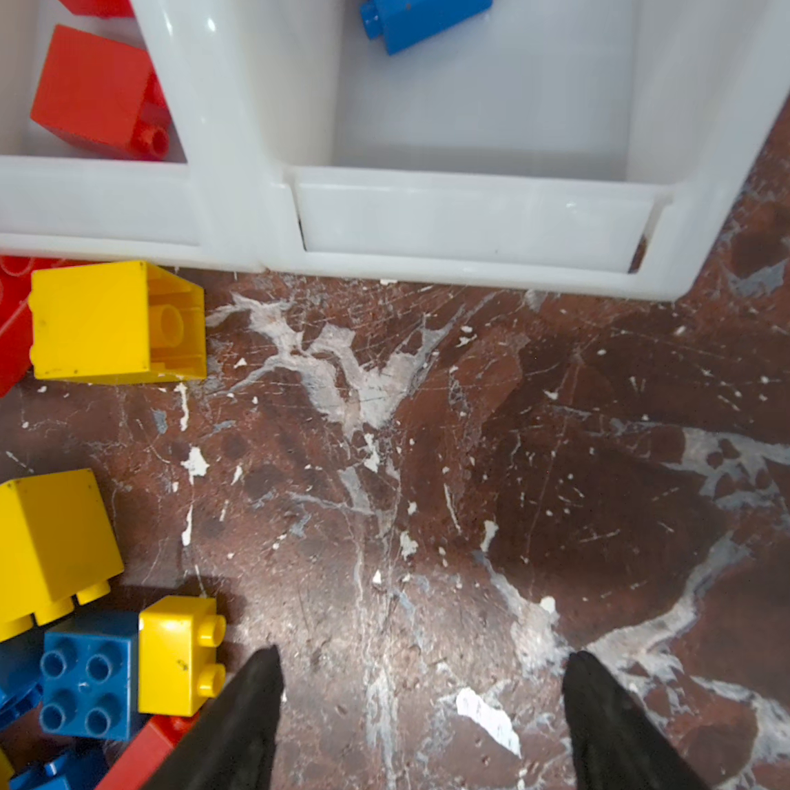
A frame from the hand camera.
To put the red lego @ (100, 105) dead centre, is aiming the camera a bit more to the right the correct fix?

No

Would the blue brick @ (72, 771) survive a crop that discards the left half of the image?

No

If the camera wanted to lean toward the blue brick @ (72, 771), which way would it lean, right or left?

Left

